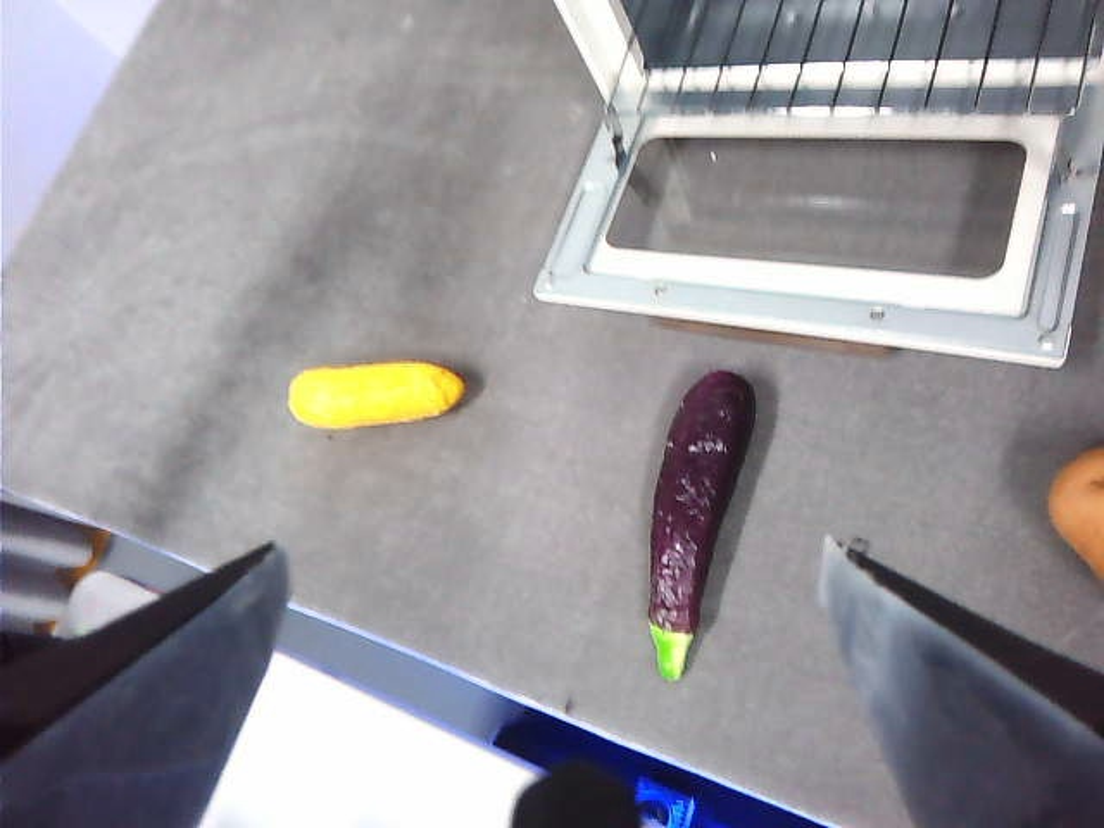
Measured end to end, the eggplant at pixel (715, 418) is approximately 15 cm.
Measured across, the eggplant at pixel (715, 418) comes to 4 cm.
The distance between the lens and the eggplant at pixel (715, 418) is 43 cm.
